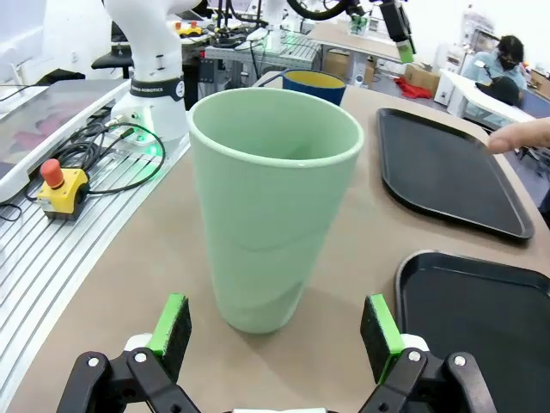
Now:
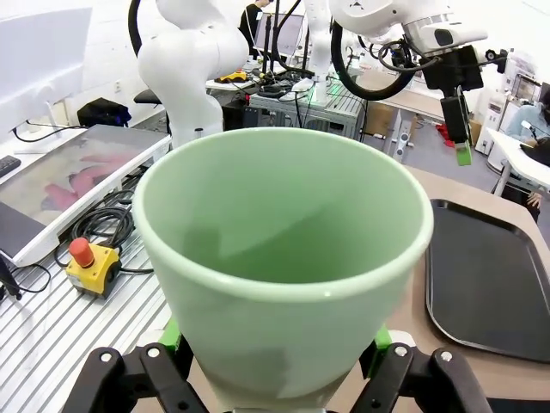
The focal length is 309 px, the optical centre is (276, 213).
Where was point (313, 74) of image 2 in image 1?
[267, 23]
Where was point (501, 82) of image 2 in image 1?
[459, 37]
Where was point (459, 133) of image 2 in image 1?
[397, 32]
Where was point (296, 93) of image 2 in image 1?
[250, 42]
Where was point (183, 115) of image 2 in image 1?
[145, 44]
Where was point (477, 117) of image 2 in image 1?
[435, 70]
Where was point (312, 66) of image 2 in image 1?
[266, 17]
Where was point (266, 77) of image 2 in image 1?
[221, 32]
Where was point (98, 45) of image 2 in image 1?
[54, 17]
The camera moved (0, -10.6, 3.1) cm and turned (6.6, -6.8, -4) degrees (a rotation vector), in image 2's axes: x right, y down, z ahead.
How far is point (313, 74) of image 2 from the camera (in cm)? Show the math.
Same point in image 1: (267, 23)
Lens distortion: too large to triangulate
Depth ~ 150.9 cm
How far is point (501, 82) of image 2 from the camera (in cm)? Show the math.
Same point in image 1: (459, 37)
Lens distortion: too large to triangulate
Depth ~ 344.7 cm
